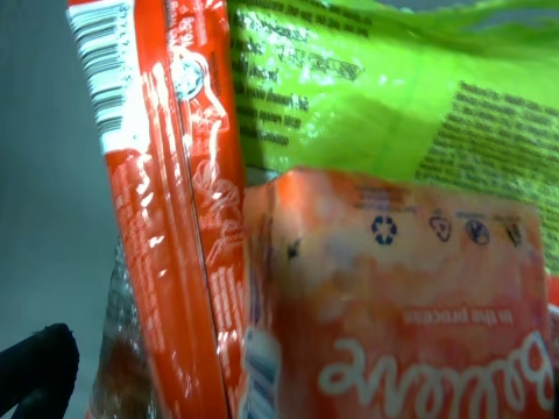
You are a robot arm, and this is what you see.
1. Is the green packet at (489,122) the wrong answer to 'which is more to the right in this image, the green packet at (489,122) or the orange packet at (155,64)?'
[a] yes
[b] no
b
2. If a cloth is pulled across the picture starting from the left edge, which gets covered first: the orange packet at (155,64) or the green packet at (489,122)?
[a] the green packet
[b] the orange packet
b
